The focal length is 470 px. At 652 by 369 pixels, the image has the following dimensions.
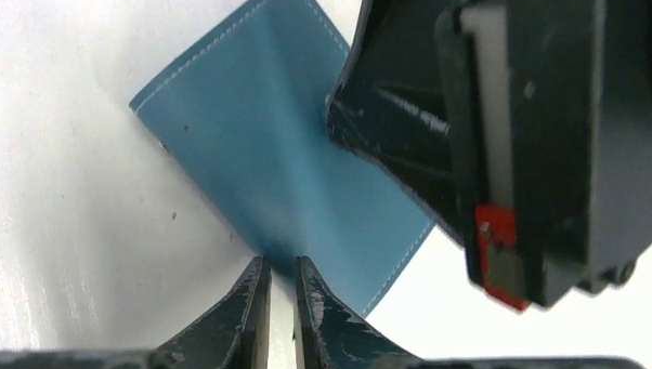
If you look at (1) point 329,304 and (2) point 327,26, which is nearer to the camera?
(1) point 329,304

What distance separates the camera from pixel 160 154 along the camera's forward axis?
0.15 m

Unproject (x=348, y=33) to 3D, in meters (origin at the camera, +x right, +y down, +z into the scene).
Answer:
(0.009, -0.063, 0.201)

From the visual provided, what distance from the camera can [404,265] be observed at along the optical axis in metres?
0.18

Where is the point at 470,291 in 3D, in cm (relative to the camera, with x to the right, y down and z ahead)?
(6.4, 4.8, 21.0)

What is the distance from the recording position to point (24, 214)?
124 millimetres

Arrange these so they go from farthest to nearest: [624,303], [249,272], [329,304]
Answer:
[624,303] → [249,272] → [329,304]

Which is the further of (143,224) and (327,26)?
(327,26)

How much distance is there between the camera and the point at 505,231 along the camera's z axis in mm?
71

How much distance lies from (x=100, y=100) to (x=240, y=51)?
0.05m

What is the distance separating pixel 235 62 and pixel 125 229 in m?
0.06

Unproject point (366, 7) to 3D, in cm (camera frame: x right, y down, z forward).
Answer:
(0.9, -3.9, 10.6)

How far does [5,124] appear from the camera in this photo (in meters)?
0.13

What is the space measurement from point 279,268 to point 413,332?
0.07m

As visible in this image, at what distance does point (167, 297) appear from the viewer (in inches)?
5.50

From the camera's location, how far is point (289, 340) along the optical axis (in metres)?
0.16

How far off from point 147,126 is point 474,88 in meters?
0.11

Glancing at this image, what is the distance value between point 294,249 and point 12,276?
8.2 cm

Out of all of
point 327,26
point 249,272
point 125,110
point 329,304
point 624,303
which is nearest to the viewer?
point 329,304

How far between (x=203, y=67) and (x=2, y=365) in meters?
0.13

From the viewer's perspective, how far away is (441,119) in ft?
0.36

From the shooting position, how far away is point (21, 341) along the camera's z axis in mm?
117
